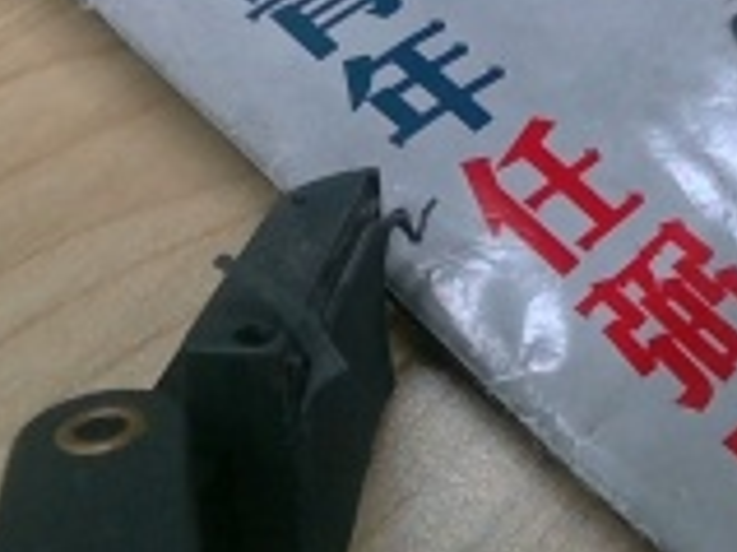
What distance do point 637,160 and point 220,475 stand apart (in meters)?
0.054

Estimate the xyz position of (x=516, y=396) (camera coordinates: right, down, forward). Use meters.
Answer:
(0.015, 0.012, 0.100)

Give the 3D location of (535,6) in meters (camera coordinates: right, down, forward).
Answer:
(0.020, -0.032, 0.116)

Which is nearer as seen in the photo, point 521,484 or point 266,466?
point 266,466

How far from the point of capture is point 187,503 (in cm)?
6.4

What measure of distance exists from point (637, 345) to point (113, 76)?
0.073m

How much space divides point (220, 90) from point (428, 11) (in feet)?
0.083

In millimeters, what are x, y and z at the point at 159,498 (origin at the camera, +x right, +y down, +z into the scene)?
(-12, 13, 65)

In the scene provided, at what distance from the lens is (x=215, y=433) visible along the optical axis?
0.238 ft

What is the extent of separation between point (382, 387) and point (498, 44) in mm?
41

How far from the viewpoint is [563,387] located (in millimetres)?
93

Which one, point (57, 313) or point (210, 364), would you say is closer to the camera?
point (210, 364)

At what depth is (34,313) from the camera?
0.119m

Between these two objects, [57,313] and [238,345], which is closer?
[238,345]

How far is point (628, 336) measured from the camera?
93 millimetres

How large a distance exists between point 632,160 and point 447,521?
0.138ft

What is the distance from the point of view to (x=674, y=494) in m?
0.090

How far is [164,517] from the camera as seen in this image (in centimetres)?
6.3

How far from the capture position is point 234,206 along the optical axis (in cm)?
11.9

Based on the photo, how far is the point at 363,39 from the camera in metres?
0.113
